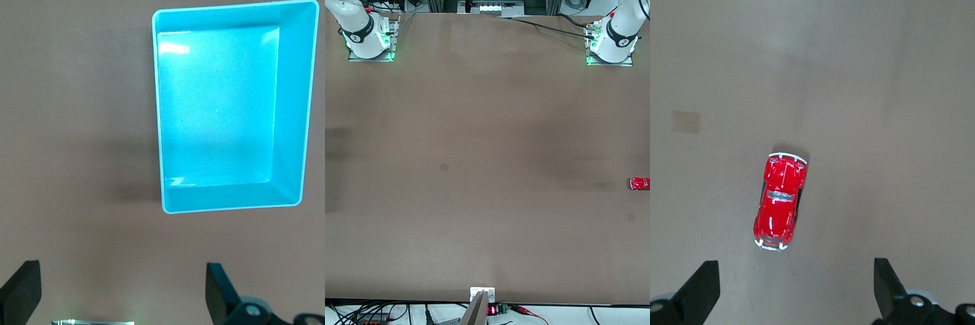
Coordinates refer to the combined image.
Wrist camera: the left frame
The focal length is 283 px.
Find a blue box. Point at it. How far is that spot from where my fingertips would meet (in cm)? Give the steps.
Where the fingertips would meet: at (125, 269), depth ≈ 16.4 cm
Blue box: at (292, 100), depth ≈ 48.0 cm
Forward = object depth - fingertip depth = 48.0 - 16.4 = 31.6 cm
Right of the fingertips ≈ 26.4 cm
Down from the fingertips ≈ -17.3 cm
Distance = sqrt(forward^2 + right^2 + down^2) = sqrt(31.6^2 + 26.4^2 + (-17.3)^2) = 44.7 cm
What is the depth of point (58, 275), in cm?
63.1
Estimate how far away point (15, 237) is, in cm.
60.6
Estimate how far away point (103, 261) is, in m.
0.622
